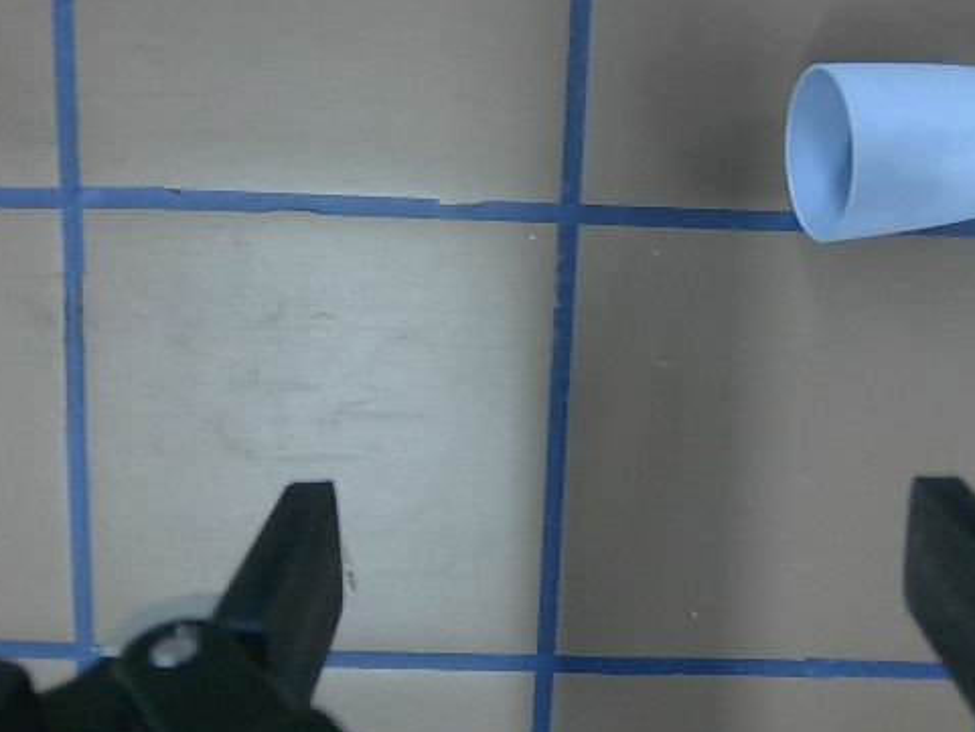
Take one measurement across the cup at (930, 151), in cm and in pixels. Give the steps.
True span ≈ 6.9 cm
Edge pixels: (930, 65), (930, 226)
Span in pixels = 226 − 65 = 161 px
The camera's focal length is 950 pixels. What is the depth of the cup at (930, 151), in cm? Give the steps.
Distance = focal length × true span / span in pixels = 950 × 6.9 / 161 = 40.7 cm
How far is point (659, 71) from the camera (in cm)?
44.9
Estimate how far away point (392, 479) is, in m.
0.480
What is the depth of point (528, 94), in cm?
44.9
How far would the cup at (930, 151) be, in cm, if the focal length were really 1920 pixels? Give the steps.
Distance = focal length × true span / span in pixels = 1920 × 6.9 / 161 = 82.3 cm
